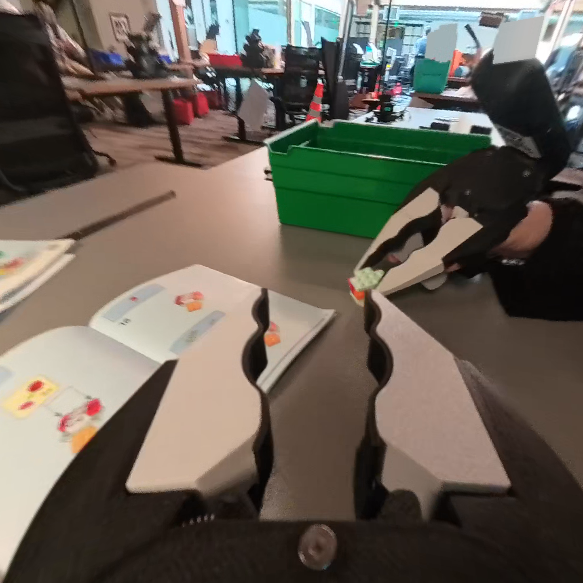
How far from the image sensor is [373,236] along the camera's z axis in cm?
43.2

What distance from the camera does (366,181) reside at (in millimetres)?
390

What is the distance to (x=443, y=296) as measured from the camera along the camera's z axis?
322 millimetres

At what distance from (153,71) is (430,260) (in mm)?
3560

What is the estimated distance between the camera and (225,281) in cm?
34.5

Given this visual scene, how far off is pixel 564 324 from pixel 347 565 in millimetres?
347

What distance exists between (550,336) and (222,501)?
0.324m

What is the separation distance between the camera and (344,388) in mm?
227

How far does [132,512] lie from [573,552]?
0.075 m

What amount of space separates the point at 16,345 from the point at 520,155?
427 mm

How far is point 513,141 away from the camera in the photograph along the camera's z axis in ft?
0.819

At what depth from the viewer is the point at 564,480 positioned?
5.5 centimetres

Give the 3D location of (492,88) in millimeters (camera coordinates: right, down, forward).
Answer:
(130, -127, 209)

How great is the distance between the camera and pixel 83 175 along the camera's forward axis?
1.994m

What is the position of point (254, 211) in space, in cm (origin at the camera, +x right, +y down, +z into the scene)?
(-4.8, -11.6, 51.1)

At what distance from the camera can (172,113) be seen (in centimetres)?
336.1

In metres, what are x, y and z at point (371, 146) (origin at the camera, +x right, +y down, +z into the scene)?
(0.139, -0.235, 0.556)
